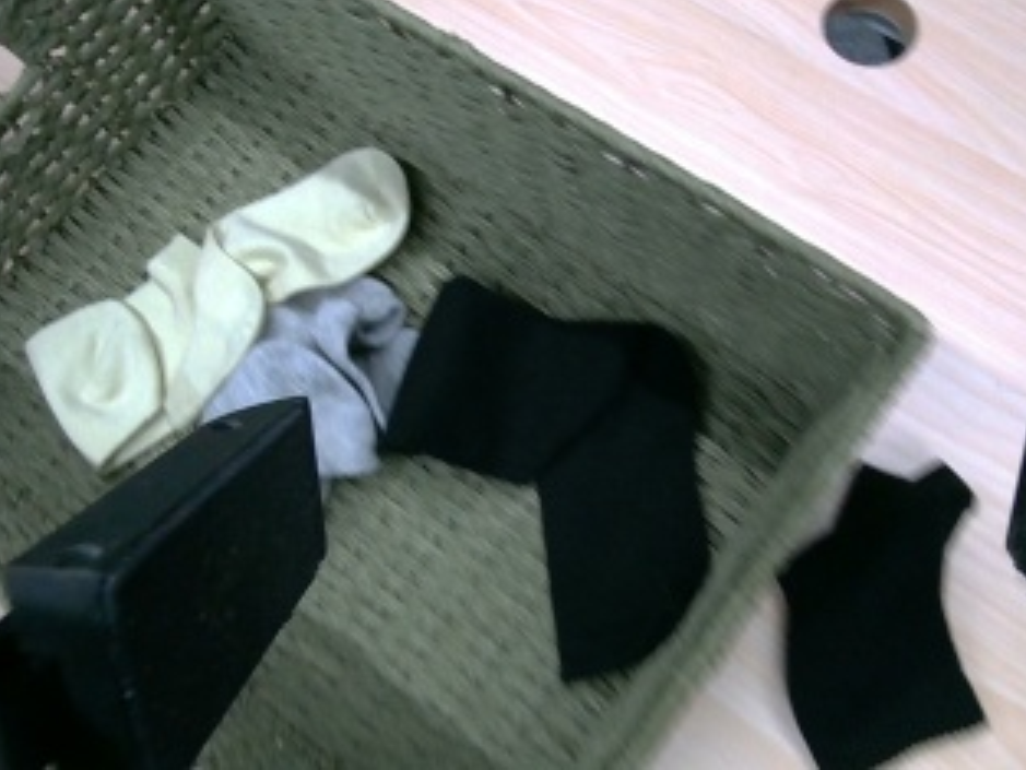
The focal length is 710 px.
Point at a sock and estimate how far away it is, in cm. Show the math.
Pixel: (883, 696)
Endpoints: (787, 621), (941, 612)
Size in pixels = √((941 − 787)² + (621 − 612)²) = 154 px
Actual size ≈ 6.6 cm
Distance = focal length × actual size / size in pixels = 710 × 6.6 / 154 = 30.4 cm
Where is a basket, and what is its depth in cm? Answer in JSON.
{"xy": [198, 90], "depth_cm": 38.5}
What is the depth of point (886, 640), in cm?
30.3
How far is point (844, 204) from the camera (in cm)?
35.2
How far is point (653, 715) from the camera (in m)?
0.195
